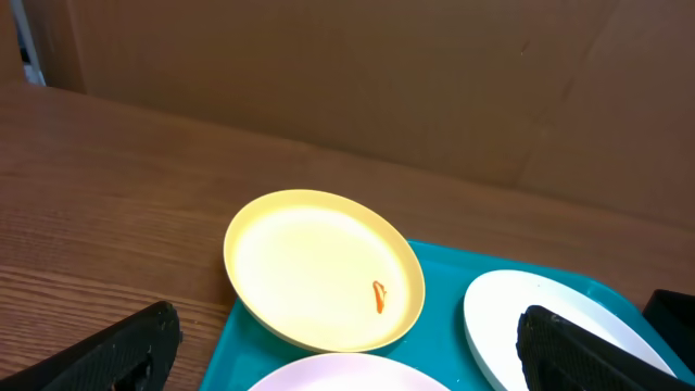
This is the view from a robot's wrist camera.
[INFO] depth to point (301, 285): 32cm
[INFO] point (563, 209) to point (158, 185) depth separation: 20cm
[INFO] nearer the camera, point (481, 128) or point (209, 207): Point (209, 207)
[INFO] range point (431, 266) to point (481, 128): 31cm
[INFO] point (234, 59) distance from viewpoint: 55cm
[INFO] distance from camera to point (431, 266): 39cm
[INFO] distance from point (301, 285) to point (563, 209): 51cm
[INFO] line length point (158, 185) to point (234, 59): 25cm
